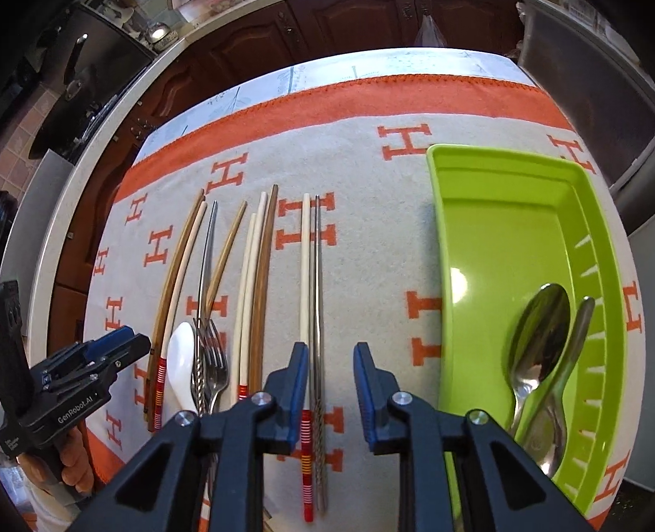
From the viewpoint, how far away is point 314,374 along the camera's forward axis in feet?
0.480

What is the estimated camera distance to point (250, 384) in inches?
6.00

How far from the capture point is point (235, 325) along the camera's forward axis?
0.171m

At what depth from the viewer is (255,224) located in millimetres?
194

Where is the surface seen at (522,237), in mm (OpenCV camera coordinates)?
(132, -22, 136)

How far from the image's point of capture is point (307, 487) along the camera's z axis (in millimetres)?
119

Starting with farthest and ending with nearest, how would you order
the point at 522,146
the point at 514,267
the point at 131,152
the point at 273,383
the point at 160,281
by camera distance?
the point at 131,152 > the point at 160,281 > the point at 522,146 > the point at 514,267 > the point at 273,383

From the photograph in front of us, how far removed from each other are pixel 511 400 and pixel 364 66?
37.3 cm

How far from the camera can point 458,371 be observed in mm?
123

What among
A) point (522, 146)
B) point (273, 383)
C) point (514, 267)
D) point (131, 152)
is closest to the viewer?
point (273, 383)

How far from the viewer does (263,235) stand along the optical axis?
19.1cm

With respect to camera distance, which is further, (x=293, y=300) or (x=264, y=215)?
(x=264, y=215)

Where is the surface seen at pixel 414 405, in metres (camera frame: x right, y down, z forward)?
(0.029, 0.046, 0.072)

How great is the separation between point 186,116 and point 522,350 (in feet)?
1.721

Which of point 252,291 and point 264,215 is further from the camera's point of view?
point 264,215

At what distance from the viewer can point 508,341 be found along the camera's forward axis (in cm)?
12.0

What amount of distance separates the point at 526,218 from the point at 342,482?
0.217 m

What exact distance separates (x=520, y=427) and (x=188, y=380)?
0.228 metres

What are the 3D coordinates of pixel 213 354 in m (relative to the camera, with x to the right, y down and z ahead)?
(-0.084, 0.064, 0.167)

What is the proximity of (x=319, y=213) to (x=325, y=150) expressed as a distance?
6.5 cm

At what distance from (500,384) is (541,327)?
4.3 centimetres

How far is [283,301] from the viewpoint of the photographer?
0.170 m

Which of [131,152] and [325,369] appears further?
[131,152]
